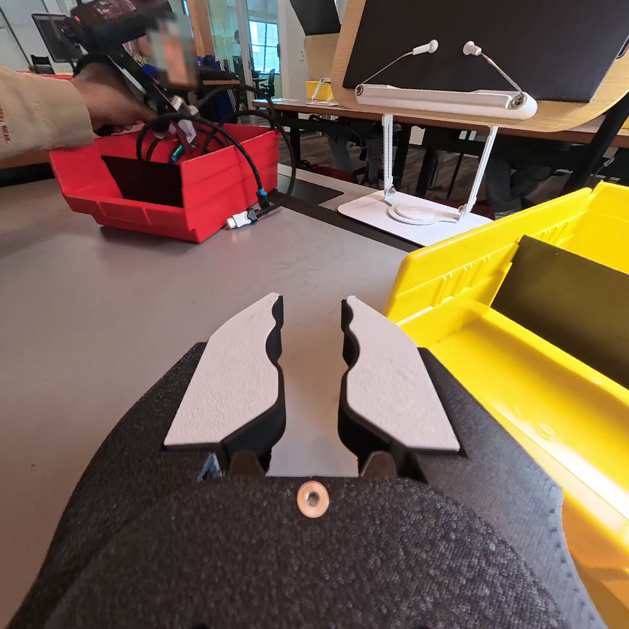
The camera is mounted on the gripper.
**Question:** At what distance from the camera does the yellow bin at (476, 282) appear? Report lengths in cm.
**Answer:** 21.6 cm

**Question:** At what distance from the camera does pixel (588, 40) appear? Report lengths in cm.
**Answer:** 23.4 cm

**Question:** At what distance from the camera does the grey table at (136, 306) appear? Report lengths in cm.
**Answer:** 27.4 cm

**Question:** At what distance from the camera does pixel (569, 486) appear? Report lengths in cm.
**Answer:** 11.2 cm

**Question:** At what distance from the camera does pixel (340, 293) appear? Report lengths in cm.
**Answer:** 29.3 cm

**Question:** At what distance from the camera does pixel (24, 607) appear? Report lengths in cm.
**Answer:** 4.0 cm

